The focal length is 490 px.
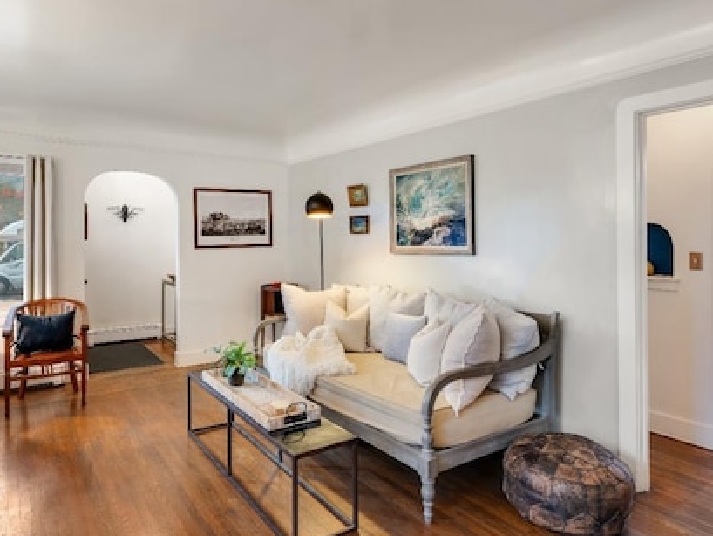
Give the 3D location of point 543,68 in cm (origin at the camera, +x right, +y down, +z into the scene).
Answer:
(114, -123, 309)

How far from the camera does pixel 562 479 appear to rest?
7.94 ft

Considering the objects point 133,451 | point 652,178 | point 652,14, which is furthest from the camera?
point 652,178

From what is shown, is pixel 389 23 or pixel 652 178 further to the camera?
pixel 652 178

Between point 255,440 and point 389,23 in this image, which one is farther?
point 255,440

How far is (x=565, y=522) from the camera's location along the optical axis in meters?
2.41

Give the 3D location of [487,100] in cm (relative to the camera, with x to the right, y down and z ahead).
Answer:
(89, -117, 345)

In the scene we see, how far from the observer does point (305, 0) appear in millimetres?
2251

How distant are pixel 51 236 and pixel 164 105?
161 cm

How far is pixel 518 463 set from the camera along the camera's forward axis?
259 centimetres

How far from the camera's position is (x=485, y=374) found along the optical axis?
2734mm

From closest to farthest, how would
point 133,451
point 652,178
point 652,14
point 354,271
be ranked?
point 652,14, point 133,451, point 652,178, point 354,271

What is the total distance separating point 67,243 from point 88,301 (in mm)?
1948

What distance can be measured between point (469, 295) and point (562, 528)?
1.61 meters

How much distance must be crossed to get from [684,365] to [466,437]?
6.09 feet

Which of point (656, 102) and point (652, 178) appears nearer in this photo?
point (656, 102)

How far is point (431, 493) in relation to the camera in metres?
2.48

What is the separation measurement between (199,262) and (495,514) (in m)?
3.75

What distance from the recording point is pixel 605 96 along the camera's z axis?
2850mm

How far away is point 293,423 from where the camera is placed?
97.3 inches

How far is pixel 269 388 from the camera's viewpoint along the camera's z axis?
9.40 feet

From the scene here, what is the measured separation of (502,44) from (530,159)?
2.43 ft

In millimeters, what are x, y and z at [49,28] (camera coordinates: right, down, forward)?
(-1631, -1269, 2400)
